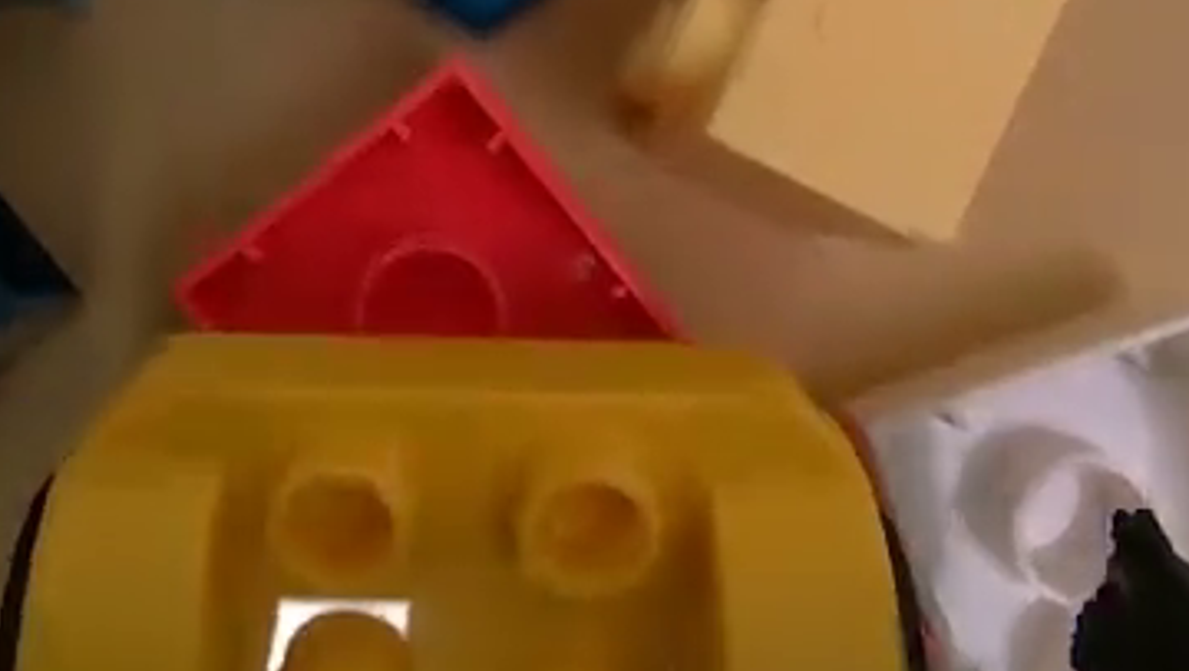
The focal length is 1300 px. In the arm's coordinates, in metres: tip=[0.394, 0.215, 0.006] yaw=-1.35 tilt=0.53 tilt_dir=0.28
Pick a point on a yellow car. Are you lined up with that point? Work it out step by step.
Yellow car: pixel (450, 454)
Where the gripper would land: (467, 619)
Offset right in the picture ≈ -0.001 m
Offset up in the picture ≈ 0.014 m
Picture right, in the arm's axes = (cos(yaw), sin(yaw)) = (cos(-1.35), sin(-1.35)) = (0.219, -0.976)
Picture up, in the arm's axes = (-sin(yaw), cos(yaw)) = (0.976, 0.219)
Move = offset right * picture right + offset up * picture up = -0.001 * (0.219, -0.976) + 0.014 * (0.976, 0.219) = (0.013, 0.004) m
Goal = tip + move = (0.394, 0.215) + (0.013, 0.004) = (0.407, 0.219) m
Distance to move = sqrt(0.013^2 + 0.004^2) = 0.014 m
Lined up (within 0.02 m)? 0.014 < 0.02, so yes
